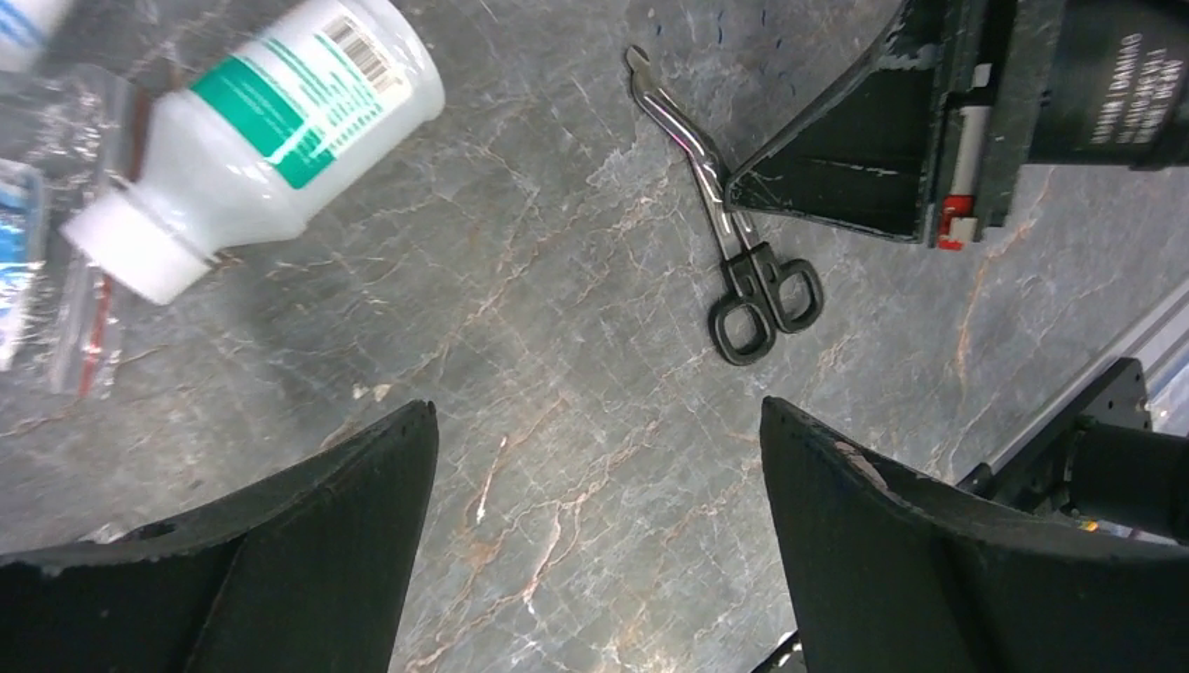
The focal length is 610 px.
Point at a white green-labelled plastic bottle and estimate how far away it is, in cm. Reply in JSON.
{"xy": [320, 94], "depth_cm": 15.7}
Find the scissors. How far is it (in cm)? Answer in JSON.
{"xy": [757, 274], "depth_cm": 27.5}
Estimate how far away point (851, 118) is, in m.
0.219
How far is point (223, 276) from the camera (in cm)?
18.8
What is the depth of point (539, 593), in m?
0.243
